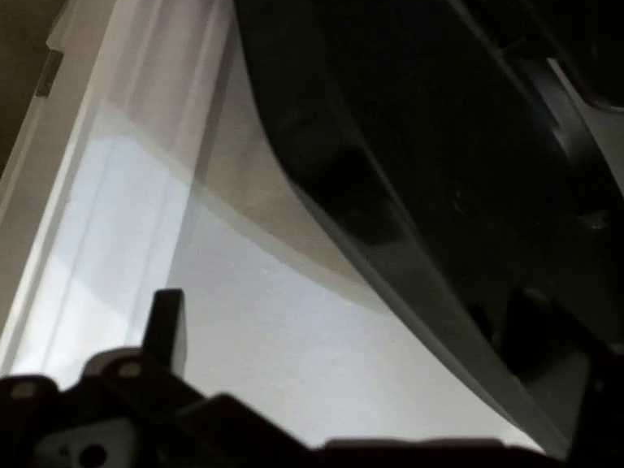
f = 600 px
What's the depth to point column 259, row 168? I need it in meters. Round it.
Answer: 0.33 meters
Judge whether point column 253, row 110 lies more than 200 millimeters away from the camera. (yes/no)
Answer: Yes
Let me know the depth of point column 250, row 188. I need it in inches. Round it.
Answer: 13 inches
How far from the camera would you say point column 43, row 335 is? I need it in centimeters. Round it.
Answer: 22 centimeters
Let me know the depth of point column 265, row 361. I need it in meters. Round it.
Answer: 0.31 meters
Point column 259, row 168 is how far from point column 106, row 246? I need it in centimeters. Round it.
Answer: 11 centimeters
